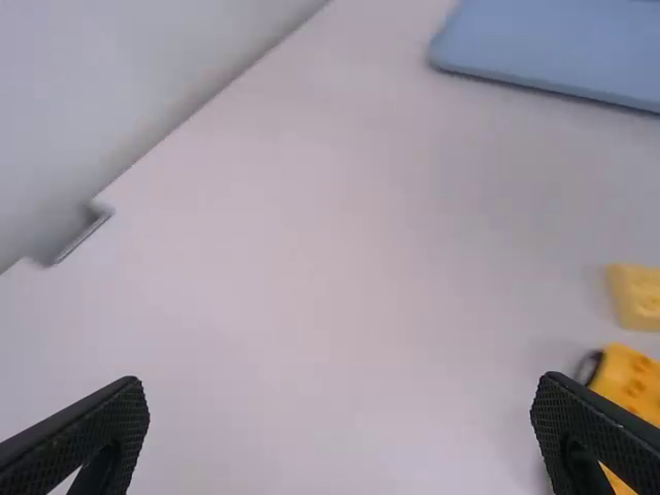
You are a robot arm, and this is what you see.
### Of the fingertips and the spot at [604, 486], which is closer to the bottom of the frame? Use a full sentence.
The spot at [604, 486] is closer to the bottom edge than the fingertips.

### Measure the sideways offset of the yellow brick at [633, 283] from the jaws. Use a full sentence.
Lining my fingers up with the yellow brick at [633, 283] takes a sideways move of 18.5 centimeters right.

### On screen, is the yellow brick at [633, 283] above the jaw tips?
Yes.

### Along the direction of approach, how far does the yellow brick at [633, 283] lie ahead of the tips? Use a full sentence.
Measured along the approach axis, the fingertips are short of the yellow brick at [633, 283] by 14.7 centimeters.

